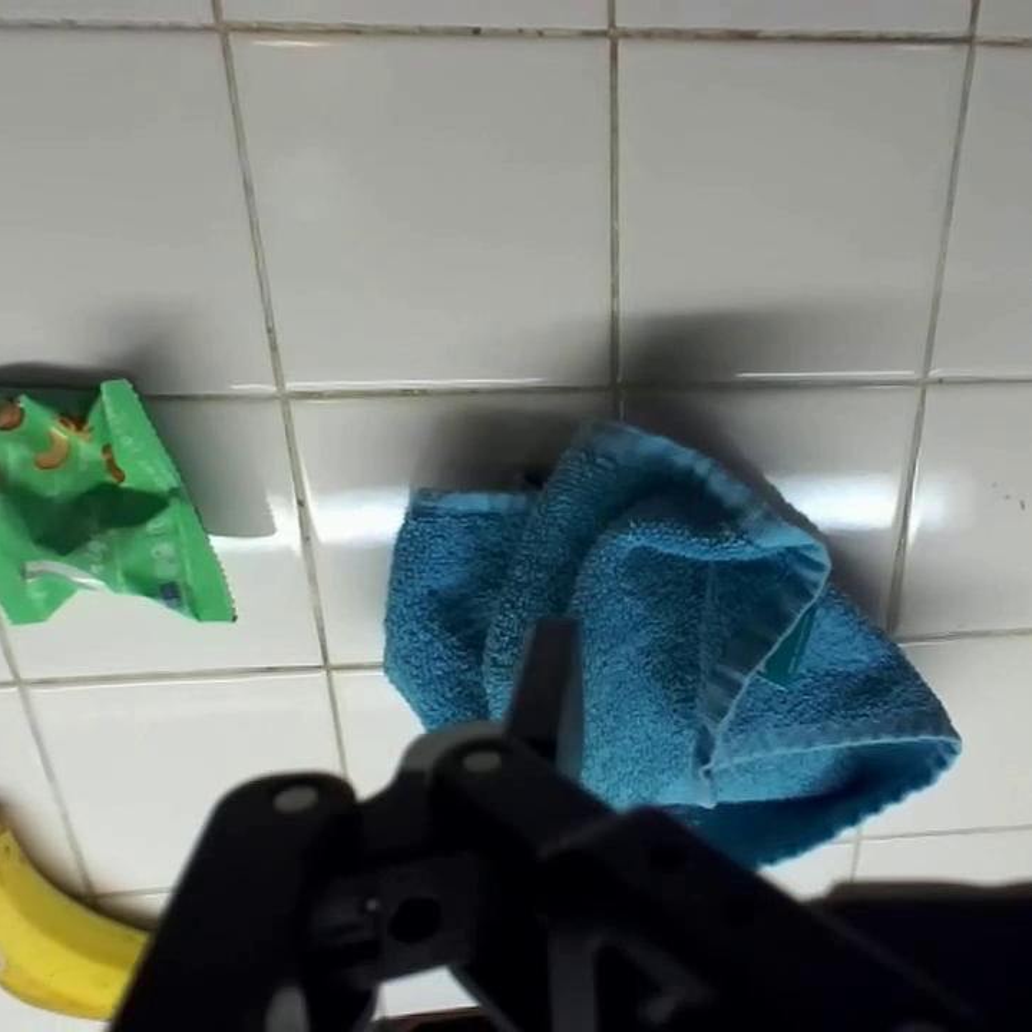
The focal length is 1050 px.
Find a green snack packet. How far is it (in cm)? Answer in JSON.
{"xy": [69, 502], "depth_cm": 34.1}
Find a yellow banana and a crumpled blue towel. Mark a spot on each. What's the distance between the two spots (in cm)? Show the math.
Yellow banana: pixel (16, 923), depth ≈ 41.1 cm
Crumpled blue towel: pixel (662, 618), depth ≈ 32.0 cm
Gap across the image ≈ 28.3 cm
Depth gap = 41.1 − 32.0 = 9.1 cm
Straight-line distance = √(gap across the image² + depth gap²) = √(28.3² + 9.1²) = 29.7 cm
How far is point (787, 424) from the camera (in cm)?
37.9
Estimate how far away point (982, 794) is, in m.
0.48
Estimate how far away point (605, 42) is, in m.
0.31
